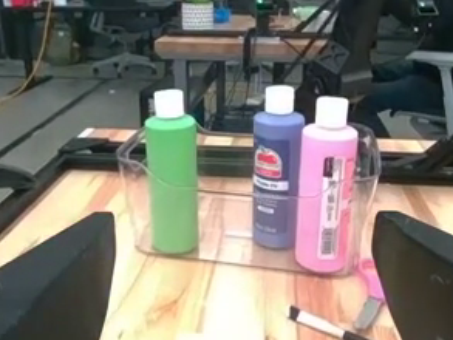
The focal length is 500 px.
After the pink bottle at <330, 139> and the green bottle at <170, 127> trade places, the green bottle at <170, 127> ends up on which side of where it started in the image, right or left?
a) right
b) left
a)
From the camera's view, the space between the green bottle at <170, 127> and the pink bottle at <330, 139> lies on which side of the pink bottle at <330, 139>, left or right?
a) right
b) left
b)
